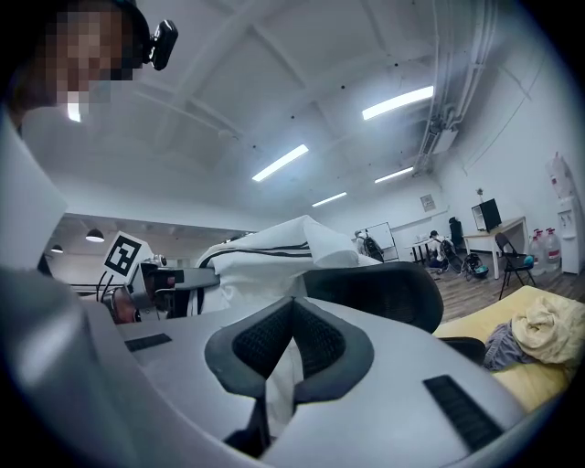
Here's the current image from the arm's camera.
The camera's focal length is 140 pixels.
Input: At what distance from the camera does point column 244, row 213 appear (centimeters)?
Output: 447.6 cm
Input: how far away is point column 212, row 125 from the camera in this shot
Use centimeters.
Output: 157.8 cm
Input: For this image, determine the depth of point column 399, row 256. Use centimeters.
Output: 441.1 cm
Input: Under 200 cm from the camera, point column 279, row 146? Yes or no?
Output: No
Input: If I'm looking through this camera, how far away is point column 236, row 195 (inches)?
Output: 169.2 in
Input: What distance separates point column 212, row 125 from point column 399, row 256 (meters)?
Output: 6.445 m
